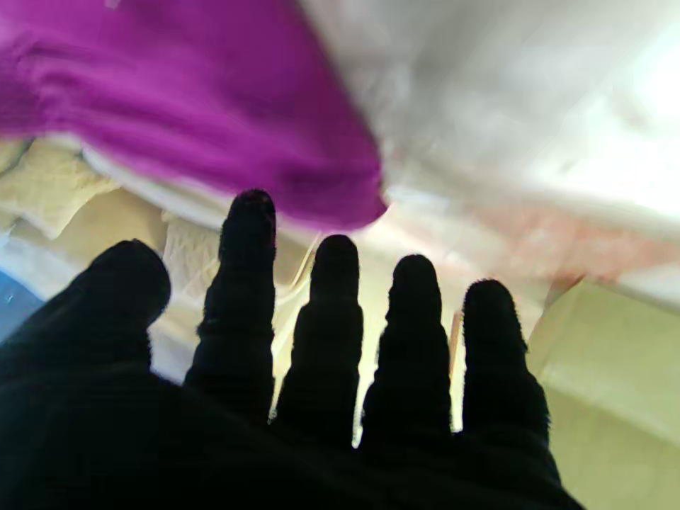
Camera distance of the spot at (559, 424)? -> 0.197 meters
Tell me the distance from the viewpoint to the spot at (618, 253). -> 0.170 meters
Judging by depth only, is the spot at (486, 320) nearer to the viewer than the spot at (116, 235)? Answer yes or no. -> Yes
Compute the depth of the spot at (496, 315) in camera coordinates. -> 0.136 meters
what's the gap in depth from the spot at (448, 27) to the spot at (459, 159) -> 0.056 meters
